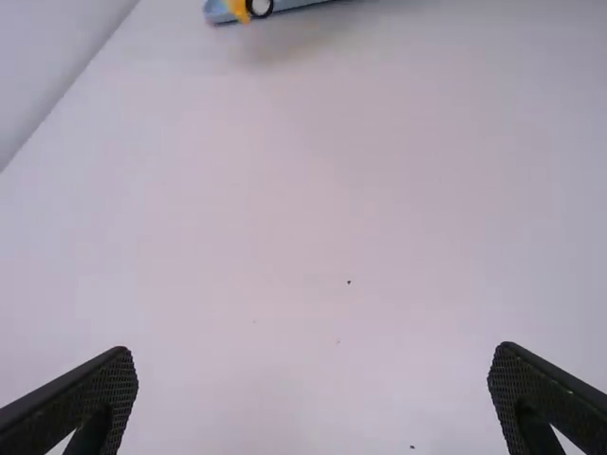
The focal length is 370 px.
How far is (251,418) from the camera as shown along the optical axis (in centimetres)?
19.5

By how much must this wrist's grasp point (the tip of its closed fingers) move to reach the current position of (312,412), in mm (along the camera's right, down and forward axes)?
(0, 59, 95)

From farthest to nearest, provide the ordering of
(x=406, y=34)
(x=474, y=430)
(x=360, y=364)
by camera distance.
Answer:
(x=406, y=34) > (x=360, y=364) > (x=474, y=430)

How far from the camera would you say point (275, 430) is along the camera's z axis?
189mm

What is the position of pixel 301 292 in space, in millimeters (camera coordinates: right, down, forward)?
(-7, 38, 231)

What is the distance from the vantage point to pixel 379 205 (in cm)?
25.5

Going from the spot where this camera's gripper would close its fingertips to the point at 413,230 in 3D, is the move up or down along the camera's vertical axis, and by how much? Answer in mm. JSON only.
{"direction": "up", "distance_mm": 35}

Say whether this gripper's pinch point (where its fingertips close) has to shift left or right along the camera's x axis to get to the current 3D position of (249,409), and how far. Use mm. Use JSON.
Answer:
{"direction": "left", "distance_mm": 34}

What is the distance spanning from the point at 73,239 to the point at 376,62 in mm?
315

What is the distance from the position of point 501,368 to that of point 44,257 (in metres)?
0.349

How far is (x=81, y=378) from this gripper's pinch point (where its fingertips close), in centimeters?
5.2

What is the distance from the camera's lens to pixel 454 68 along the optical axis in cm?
31.8

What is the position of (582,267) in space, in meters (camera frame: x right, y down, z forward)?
(0.147, 0.020, 0.198)

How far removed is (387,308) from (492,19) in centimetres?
30.6

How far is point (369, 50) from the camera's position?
14.34 inches

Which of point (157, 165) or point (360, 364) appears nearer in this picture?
point (360, 364)

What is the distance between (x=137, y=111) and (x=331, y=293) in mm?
323

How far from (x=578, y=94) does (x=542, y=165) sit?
7.7 cm

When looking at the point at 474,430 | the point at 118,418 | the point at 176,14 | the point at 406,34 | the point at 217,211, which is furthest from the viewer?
the point at 176,14

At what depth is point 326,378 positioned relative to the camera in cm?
19.8

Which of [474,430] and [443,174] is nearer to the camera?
[474,430]

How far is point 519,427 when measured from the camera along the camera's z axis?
8.2 centimetres

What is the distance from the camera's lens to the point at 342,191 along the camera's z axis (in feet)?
0.885

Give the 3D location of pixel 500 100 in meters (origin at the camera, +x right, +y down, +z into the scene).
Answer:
(0.145, -0.100, 0.283)

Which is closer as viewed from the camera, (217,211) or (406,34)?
(217,211)

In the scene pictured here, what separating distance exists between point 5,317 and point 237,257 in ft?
0.624

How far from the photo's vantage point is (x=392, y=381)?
0.190m
